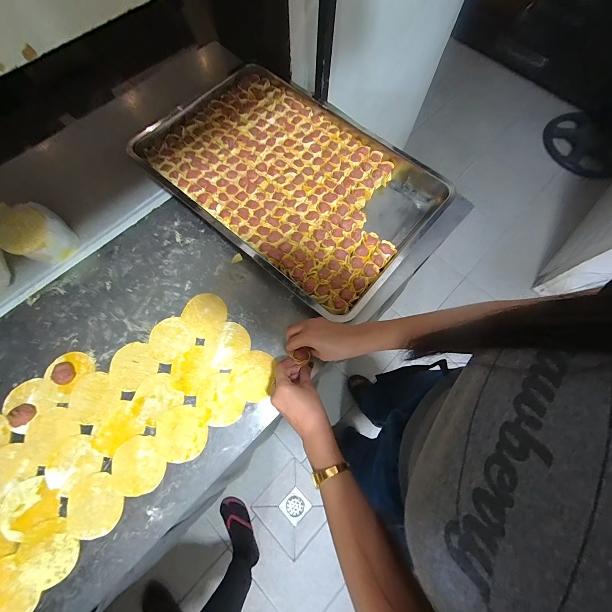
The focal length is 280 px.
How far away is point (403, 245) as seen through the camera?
0.555 meters

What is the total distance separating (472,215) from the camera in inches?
68.11

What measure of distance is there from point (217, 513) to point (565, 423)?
4.236ft

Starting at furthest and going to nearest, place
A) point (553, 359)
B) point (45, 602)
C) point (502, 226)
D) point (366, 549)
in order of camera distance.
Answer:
point (502, 226) → point (45, 602) → point (366, 549) → point (553, 359)

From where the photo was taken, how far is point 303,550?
1082 millimetres

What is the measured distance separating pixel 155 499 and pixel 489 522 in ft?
1.528

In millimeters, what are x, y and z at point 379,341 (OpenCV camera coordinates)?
(106, 51, 409)

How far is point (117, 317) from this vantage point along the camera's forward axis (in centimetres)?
52.3

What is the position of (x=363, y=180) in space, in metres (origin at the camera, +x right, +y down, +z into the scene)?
(0.119, -0.261, 0.591)

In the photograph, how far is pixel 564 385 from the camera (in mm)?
172

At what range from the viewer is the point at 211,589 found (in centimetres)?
105.1

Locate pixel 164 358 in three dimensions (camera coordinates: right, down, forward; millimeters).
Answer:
(-250, 93, 502)

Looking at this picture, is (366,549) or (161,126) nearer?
(366,549)

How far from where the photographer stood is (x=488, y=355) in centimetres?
22.0

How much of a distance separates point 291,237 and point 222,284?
0.161m

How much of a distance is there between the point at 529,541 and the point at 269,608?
1.340 meters

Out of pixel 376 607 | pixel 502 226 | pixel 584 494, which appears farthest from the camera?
pixel 502 226

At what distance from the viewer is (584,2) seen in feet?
4.932

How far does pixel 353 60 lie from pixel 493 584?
129.4 centimetres

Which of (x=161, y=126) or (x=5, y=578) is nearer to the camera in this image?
(x=5, y=578)

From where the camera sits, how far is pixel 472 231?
1.705 meters

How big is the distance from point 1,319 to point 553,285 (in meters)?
1.814

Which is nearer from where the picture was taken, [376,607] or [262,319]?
[376,607]
